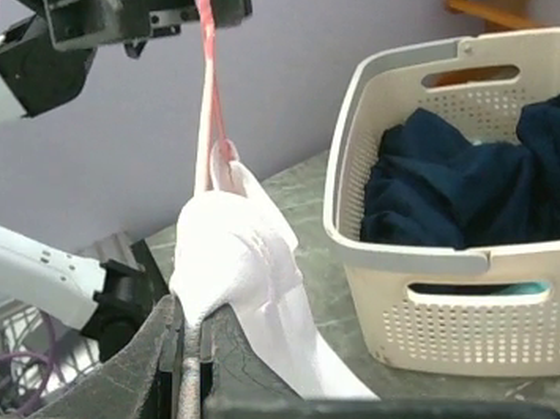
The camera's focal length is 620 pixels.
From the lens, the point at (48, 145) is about 845 millimetres away.
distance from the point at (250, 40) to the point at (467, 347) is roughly 529 millimetres
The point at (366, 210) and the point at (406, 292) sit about 181 millimetres from each other.
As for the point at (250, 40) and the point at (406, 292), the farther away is the point at (250, 40).
